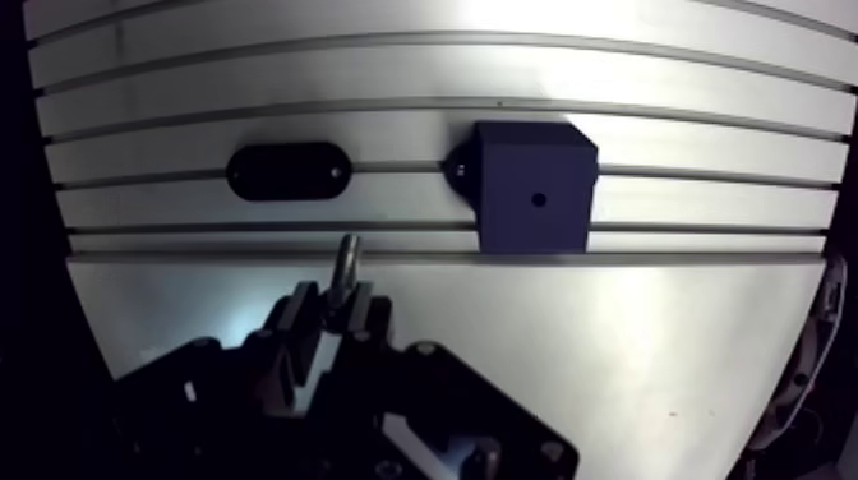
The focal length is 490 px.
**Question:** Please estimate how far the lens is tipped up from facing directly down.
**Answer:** 24 degrees

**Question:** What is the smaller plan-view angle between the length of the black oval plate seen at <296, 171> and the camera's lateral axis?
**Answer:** 2 degrees

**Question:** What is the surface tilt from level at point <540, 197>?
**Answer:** 1 degree

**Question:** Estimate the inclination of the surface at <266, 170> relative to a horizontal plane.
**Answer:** 28 degrees

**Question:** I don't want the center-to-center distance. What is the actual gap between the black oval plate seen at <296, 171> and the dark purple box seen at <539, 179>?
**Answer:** 0.10 m

